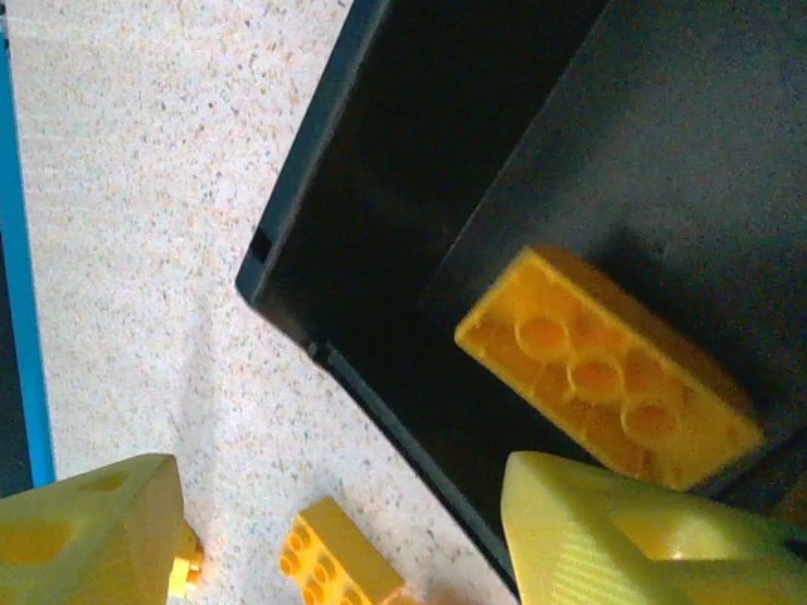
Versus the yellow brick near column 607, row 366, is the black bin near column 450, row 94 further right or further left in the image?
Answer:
left
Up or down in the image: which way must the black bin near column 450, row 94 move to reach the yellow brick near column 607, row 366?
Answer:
down
